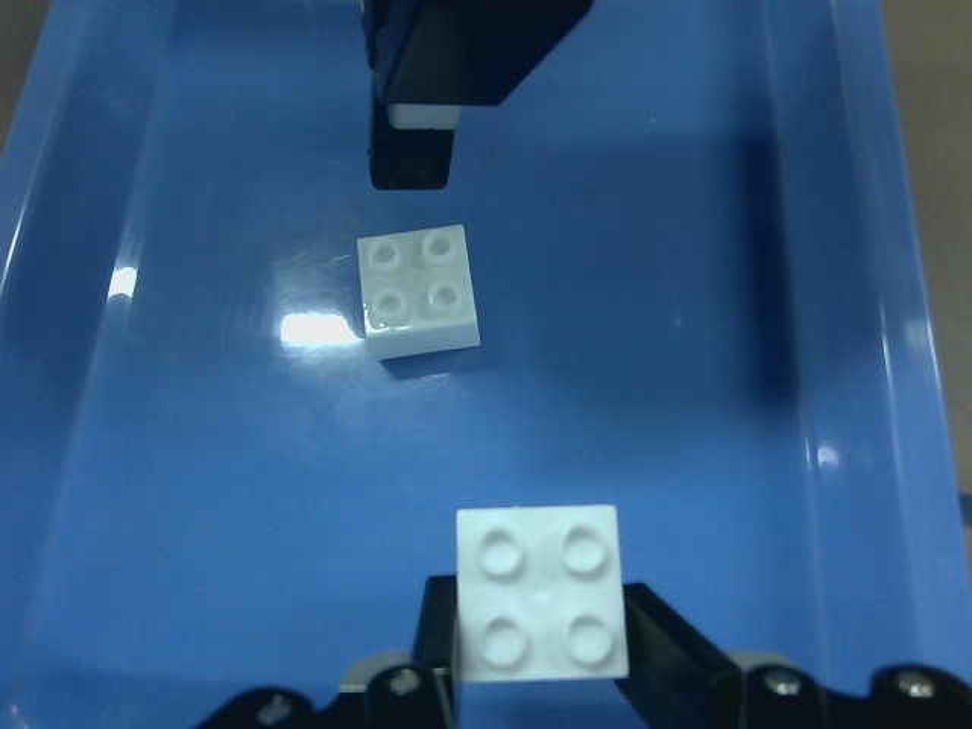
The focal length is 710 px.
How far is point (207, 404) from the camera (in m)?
0.213
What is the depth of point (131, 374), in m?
0.217
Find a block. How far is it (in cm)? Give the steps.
Location: (538, 573)
Endpoints: (539, 508), (544, 680)
Apparent size = √((544 − 539)² + (680 − 508)²) = 172 px
Physical size ≈ 3.1 cm
Depth = focal length × physical size ÷ apparent size = 710 × 3.1 ÷ 172 = 12.8 cm
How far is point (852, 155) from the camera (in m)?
0.200
